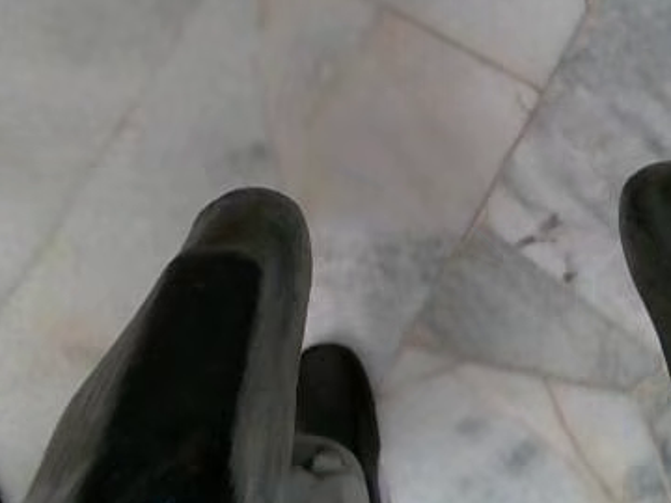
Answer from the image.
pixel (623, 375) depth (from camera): 633 mm.
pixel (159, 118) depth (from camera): 669 mm.
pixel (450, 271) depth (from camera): 648 mm.
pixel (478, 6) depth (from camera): 657 mm.
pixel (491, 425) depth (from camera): 640 mm.
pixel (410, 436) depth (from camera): 645 mm.
